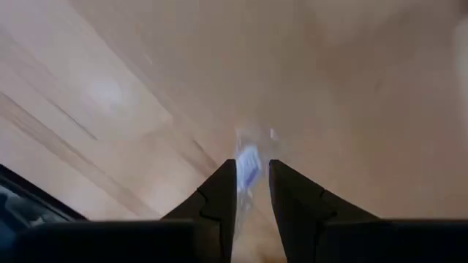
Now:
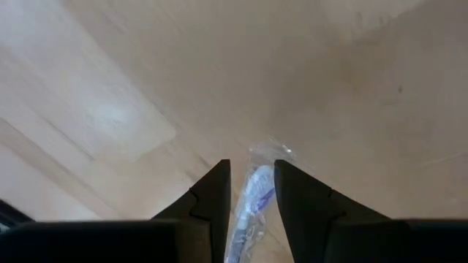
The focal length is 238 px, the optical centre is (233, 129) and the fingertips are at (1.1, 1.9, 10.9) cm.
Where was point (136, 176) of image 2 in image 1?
[134, 155]
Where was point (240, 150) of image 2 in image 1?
[231, 134]
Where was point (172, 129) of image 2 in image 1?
[167, 113]
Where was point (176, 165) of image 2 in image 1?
[171, 147]
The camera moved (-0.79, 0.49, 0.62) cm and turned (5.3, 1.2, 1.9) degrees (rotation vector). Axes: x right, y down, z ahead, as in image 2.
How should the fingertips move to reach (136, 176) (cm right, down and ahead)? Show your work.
In image 1: (134, 155)
Lens distortion: small
Corrected for the turn = (134, 155) rotated by (-5.3, -1.2, -1.9) degrees = (128, 181)
Disparity in x = 128 - 136 = -8 px, too small to triangulate
Depth: about 15.9 cm
Right of the camera = (x - centre x) * depth / focal length = (136 - 233) * 15.9 / 238 = -6.5 cm
Down from the camera = (y - centre y) * depth / focal length = (176 - 129) * 15.9 / 238 = 3.1 cm
Offset = (right, down, depth) - fingertips = (-6.5, 3.1, 15.9) - (1.1, 1.9, 10.9) = (-7.6, 1.2, 5.0) cm
Would the fingertips close on that exact spot? no
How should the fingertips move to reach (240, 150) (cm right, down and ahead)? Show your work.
In image 1: (231, 134)
Lens distortion: small, but the shift is too small to rely on once the turn is undone
Depth: about 13.5 cm
Right of the camera = (x - centre x) * depth / focal length = (240 - 233) * 13.5 / 238 = 0.4 cm
Down from the camera = (y - centre y) * depth / focal length = (150 - 129) * 13.5 / 238 = 1.2 cm
Offset = (right, down, depth) - fingertips = (0.4, 1.2, 13.5) - (1.1, 1.9, 10.9) = (-0.7, -0.7, 2.6) cm
Would the fingertips close on that exact spot? no
